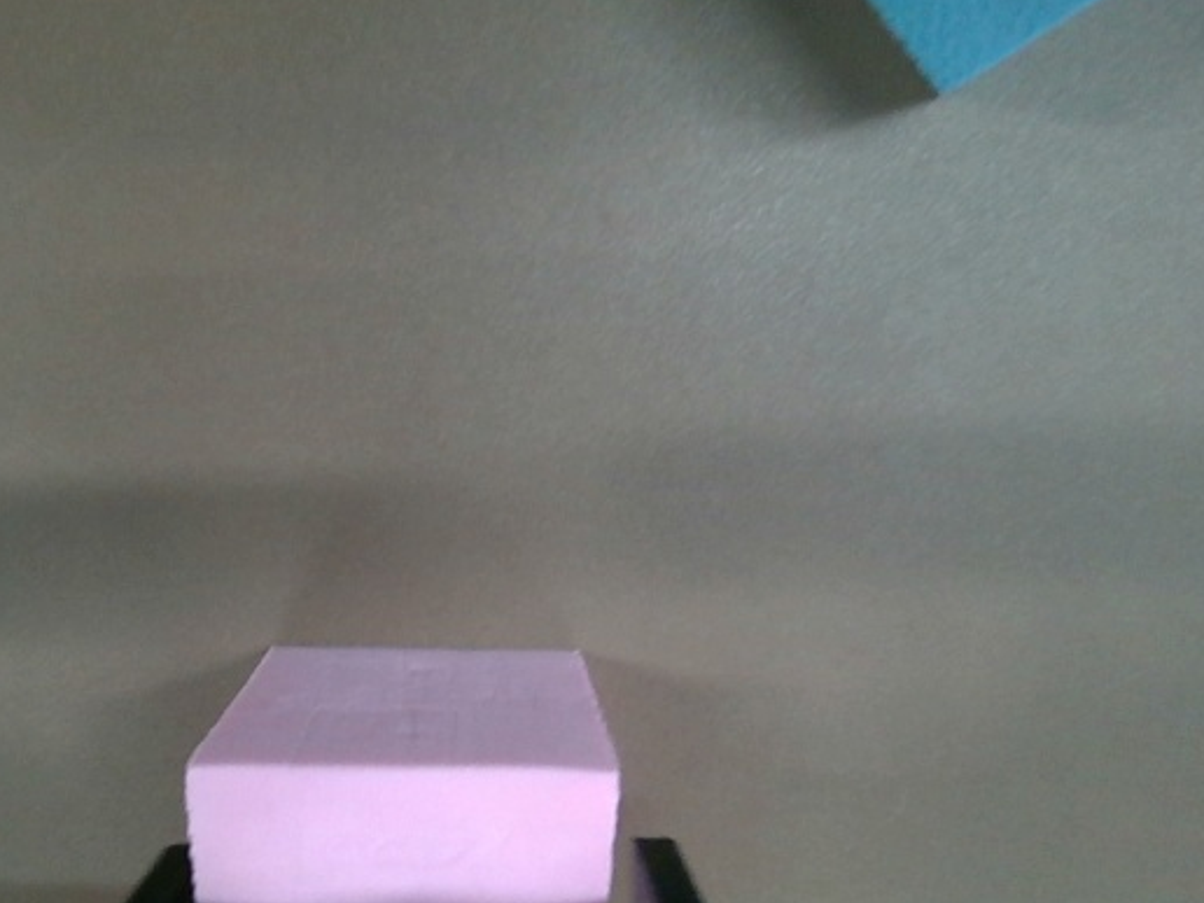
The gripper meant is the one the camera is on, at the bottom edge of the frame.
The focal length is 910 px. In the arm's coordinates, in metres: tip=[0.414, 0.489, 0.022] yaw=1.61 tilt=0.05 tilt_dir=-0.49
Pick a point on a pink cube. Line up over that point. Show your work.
Pink cube: pixel (407, 878)
Spot straight below the gripper: (422, 871)
Gap right in the image ≈ 0.002 m
Gap up in the image ≈ 0.022 m
Image right, in the arm's axes = (cos(yaw), sin(yaw)) = (cos(1.61), sin(1.61)) = (-0.039, 0.999)
Image up, in the arm's axes = (-sin(yaw), cos(yaw)) = (-0.999, -0.039)
Move = gap right * image right + gap up * image up = 0.002 * (-0.039, 0.999) + 0.022 * (-0.999, -0.039) = (-0.022, 0.001) m
Goal = tip + move = (0.414, 0.489) + (-0.022, 0.001) = (0.392, 0.490) m
Length of the move = sqrt((-0.022)^2 + 0.001^2) = 0.022 m
Lined up before moving (within 0.02 m)? 0.022 >= 0.02, so no
